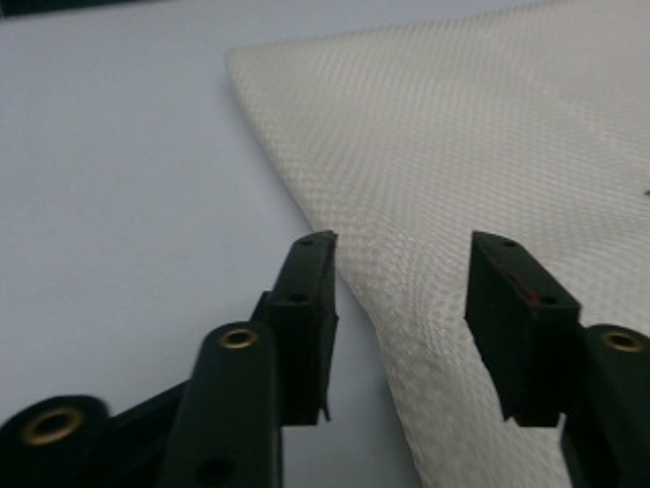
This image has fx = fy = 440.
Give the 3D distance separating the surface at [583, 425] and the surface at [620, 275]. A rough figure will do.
Best guess: 101 millimeters.
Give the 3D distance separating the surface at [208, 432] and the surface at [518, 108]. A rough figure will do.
Best guess: 204 millimeters.
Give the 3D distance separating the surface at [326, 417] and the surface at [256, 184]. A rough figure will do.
Best guess: 102 millimeters.
